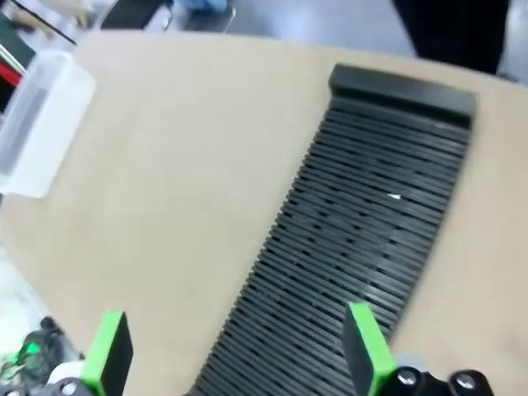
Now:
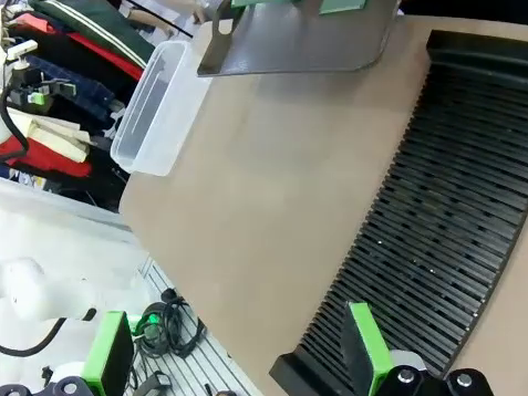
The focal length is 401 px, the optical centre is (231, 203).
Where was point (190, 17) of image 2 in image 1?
[73, 20]
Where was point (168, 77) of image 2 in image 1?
[48, 89]
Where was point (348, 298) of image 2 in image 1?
[242, 339]
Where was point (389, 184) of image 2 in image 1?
[282, 222]
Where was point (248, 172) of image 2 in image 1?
[130, 199]
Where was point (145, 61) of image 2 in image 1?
[24, 66]
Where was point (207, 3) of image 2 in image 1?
[93, 8]
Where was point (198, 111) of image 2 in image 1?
[78, 128]
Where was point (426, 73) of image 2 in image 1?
[325, 108]
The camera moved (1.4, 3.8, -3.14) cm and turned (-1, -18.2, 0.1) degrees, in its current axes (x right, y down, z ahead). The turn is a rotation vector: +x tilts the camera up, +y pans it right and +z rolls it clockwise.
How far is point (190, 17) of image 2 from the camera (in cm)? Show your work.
Same point in image 1: (73, 20)
Lens distortion: too large to triangulate
Estimated depth ≈ 308.4 cm
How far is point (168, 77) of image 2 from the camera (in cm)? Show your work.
Same point in image 1: (48, 89)
Lens distortion: too large to triangulate
Estimated depth ≈ 103.5 cm
